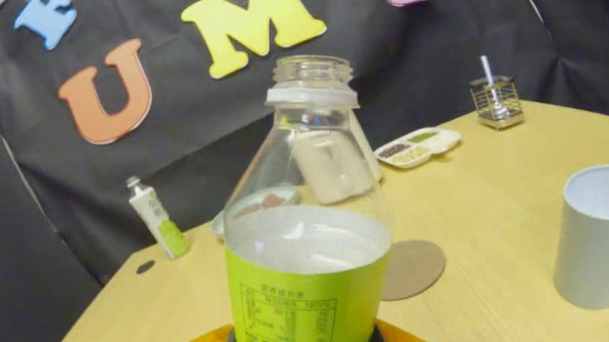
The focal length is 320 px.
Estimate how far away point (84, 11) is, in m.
0.607
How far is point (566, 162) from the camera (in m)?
0.327
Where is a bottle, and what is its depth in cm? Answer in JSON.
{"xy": [308, 245], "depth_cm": 8.3}
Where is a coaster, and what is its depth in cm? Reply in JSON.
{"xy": [417, 259], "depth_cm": 30.6}
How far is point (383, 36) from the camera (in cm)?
71.8
